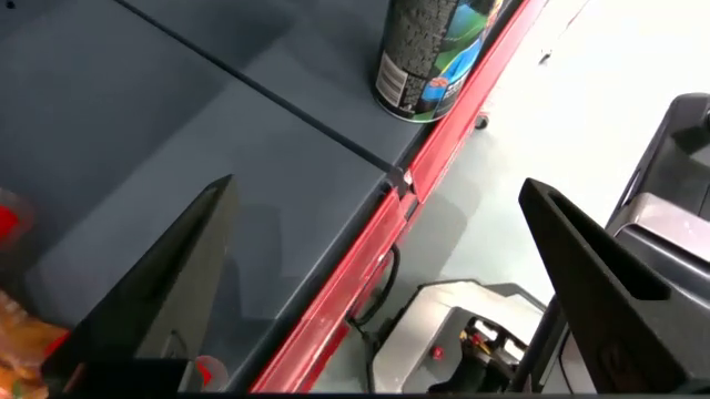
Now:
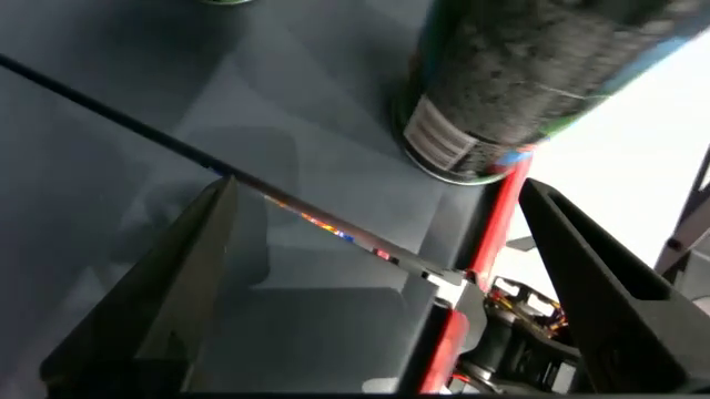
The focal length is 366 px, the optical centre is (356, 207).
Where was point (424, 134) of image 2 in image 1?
[384, 79]
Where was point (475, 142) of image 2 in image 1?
[407, 76]
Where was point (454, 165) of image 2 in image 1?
[400, 100]
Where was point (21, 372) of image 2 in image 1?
[134, 175]
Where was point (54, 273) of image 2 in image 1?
[161, 129]
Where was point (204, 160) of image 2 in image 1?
[256, 87]
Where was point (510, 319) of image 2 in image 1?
[486, 360]
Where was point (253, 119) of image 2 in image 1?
[289, 70]
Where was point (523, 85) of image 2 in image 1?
[419, 32]
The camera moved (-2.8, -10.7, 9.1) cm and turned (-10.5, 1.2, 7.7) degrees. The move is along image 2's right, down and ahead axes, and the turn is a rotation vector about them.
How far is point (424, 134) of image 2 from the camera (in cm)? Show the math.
Match in image 1: (384, 79)
Lens distortion: small
Without the rotation = (384, 79) rotated by (10.5, -1.2, -7.7) degrees = (355, -4)
Parallax in y = -4 - 134 = -138 px
Pixels from centre = -4 - 207 = -211 px
Depth = (focal length × move down - pixels from centre × move ahead) / parallax = (366 × (-10.7) - (-211) × 9.1) / (-138) = (-3916.2 - (-1920.1)) / (-138) = -1996.1 / (-138) = 14.5 cm
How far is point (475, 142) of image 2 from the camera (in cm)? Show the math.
Match in image 1: (407, 76)
Lens distortion: small
Without the rotation = (407, 76) rotated by (10.5, -1.2, -7.7) degrees = (379, -11)
Parallax in y = -11 - 142 = -153 px
Pixels from centre = -11 - 207 = -218 px
Depth = (focal length × move down - pixels from centre × move ahead) / parallax = (366 × (-10.7) - (-218) × 9.1) / (-153) = (-3916.2 - (-1983.8)) / (-153) = -1932.4 / (-153) = 12.6 cm
